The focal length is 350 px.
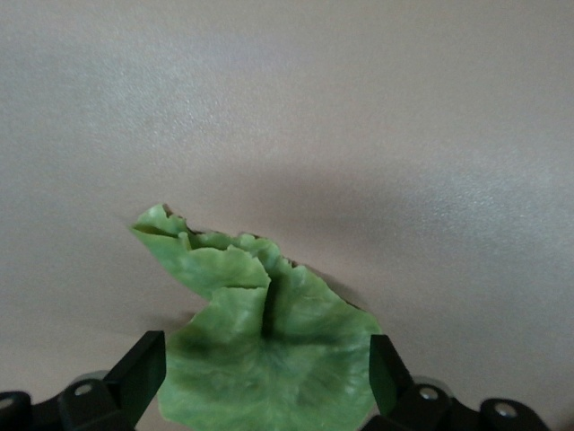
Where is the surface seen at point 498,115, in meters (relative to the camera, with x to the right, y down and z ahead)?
(0.092, -0.046, 0.153)

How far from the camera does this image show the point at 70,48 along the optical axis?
147 mm

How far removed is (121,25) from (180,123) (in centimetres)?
4.6

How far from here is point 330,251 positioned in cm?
16.4

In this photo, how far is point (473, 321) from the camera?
17.0 centimetres

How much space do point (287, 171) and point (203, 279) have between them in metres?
0.061

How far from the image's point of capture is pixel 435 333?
0.172 metres

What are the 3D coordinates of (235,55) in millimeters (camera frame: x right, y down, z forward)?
(-23, -70, 148)

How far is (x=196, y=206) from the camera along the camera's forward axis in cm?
16.0

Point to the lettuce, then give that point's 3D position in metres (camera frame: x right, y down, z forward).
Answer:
[261, 359], at (-0.014, 0.067, 0.166)

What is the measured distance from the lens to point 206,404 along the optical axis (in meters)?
0.163

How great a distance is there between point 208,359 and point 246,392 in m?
0.025

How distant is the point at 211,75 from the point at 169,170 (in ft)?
0.148

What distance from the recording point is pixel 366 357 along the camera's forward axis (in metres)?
0.161

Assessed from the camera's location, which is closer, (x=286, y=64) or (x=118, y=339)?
(x=286, y=64)

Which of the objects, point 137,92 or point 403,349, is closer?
point 137,92

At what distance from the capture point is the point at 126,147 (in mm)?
155
